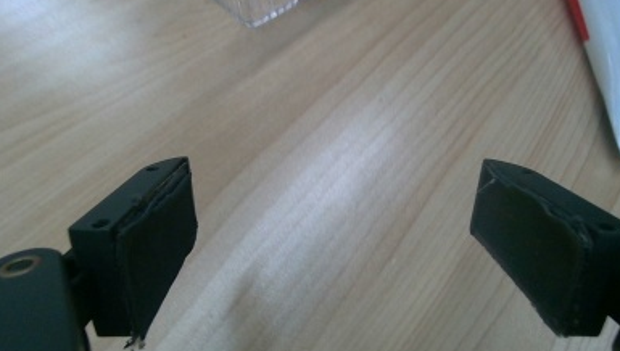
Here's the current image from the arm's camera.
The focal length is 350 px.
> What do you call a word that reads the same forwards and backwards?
It is called a palindrome.
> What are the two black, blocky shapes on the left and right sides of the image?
They are the fingers of the gripper that the camera is mounted on.
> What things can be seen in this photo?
A wood-grain surface, two dark gripper fingers, part of a wire-mesh object at the top, and part of a white and red object at the upper right.
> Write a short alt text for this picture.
An open gripper over a light wooden surface, with two objects partly visible at the edges of the view.
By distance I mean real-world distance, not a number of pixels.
> For the log: distance between the spot at column 115, row 309 and the spot at column 174, row 168?
3.6 centimeters
